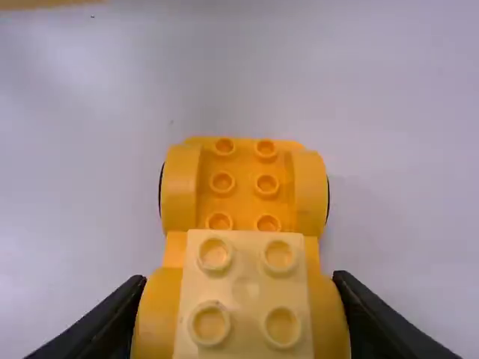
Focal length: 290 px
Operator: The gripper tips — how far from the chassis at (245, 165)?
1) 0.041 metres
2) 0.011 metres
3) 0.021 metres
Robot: 1
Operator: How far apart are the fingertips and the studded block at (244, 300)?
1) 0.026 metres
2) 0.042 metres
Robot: 1
